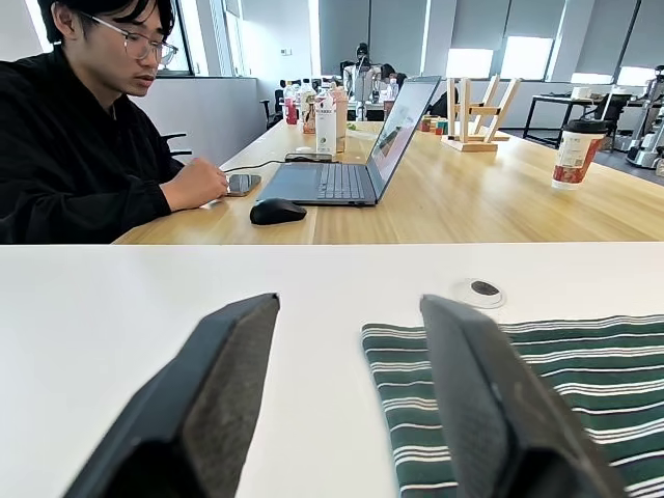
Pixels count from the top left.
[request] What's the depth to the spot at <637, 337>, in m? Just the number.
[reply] 0.283
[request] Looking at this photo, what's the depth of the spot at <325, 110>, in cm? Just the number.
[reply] 86.8
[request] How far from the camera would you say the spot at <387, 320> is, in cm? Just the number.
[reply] 30.1
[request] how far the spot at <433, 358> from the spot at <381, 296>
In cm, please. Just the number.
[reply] 24.1
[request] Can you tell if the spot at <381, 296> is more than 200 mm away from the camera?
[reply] yes
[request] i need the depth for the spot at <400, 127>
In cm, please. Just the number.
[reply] 62.7
